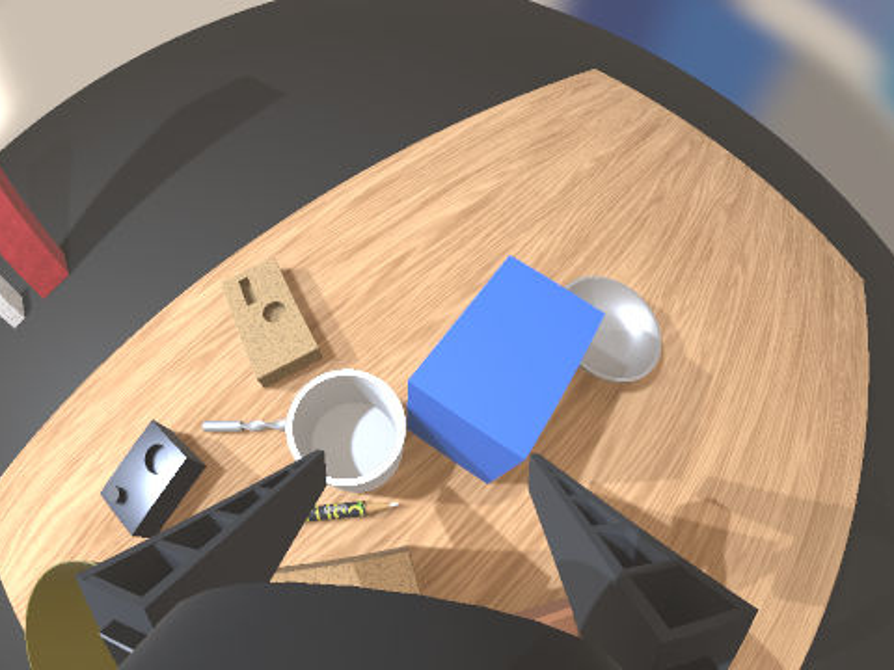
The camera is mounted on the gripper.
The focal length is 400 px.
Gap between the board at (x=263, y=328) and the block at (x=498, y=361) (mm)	81
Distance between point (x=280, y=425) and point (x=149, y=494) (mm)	106
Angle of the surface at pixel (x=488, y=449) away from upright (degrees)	0
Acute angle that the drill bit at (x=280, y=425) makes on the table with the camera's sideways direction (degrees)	7
